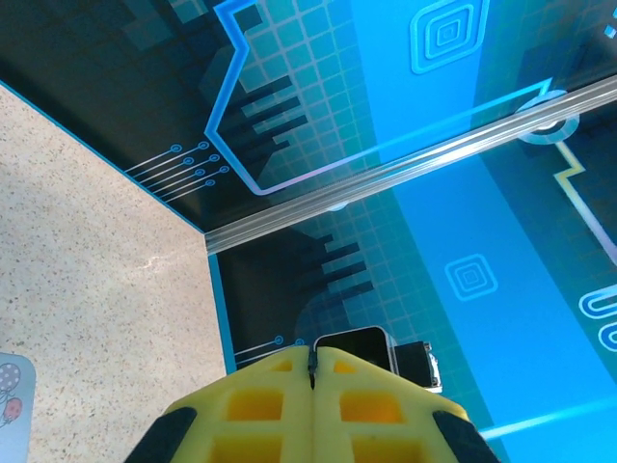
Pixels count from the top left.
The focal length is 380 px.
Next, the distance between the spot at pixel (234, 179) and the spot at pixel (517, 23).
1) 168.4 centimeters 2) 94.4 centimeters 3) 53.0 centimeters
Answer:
3)
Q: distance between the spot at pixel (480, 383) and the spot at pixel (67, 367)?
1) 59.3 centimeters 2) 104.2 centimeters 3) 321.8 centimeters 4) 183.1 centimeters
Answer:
1)
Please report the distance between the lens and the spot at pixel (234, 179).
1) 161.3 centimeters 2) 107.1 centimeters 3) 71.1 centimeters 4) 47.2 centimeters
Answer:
3)
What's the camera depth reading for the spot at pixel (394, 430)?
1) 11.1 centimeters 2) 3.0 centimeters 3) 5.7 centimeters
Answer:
3)
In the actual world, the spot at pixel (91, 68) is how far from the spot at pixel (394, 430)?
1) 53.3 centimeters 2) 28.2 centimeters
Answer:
1)
